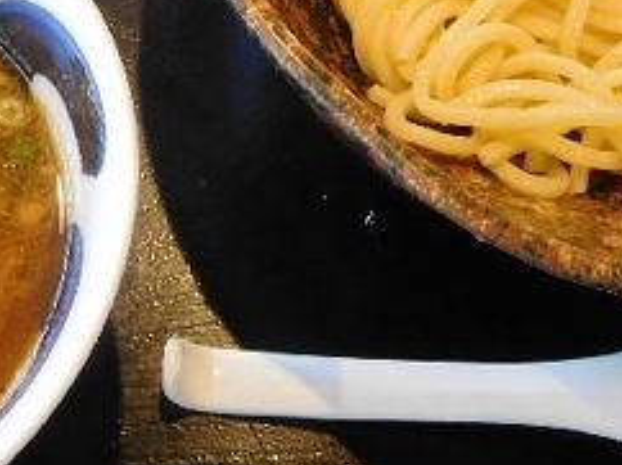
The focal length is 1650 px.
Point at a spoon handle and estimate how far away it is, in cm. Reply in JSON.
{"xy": [384, 389], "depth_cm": 35.4}
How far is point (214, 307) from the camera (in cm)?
38.7
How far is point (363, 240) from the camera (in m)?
0.393
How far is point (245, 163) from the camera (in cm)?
40.5
